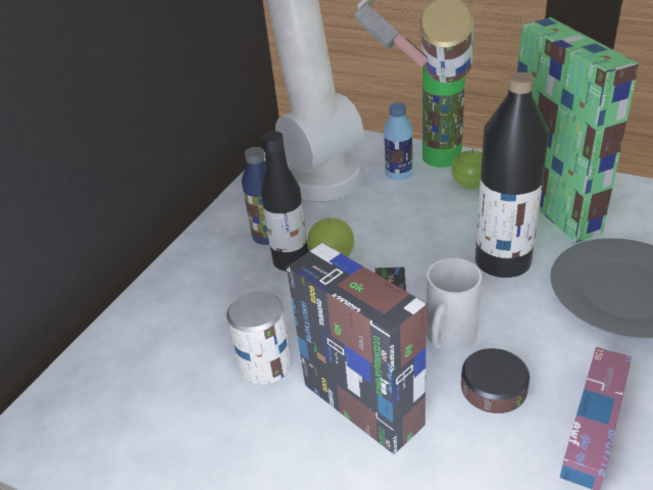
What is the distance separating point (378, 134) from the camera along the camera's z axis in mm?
1425

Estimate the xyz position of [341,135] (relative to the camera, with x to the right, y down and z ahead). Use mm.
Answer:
(26, -192, 1204)

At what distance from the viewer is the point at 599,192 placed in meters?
1.05

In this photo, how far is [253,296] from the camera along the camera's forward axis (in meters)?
0.91

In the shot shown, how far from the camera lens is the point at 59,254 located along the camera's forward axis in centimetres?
103.1

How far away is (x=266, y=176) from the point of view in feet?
3.35

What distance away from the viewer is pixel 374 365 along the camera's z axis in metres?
0.75

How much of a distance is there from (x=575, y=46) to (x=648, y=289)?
0.37m

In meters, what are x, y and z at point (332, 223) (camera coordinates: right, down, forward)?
(0.009, -0.034, 1.084)

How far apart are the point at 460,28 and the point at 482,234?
1.075 ft

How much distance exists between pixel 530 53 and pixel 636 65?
181 mm

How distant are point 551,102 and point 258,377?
0.60m

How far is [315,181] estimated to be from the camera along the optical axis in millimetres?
1244

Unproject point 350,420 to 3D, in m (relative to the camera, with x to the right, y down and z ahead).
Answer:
(0.030, 0.221, 0.870)

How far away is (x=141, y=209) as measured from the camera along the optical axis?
3.866ft

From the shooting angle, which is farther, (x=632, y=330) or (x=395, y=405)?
(x=632, y=330)

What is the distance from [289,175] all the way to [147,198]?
0.30m

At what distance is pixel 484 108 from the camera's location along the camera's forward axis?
2.85 m

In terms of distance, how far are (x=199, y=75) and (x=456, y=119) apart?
0.47m
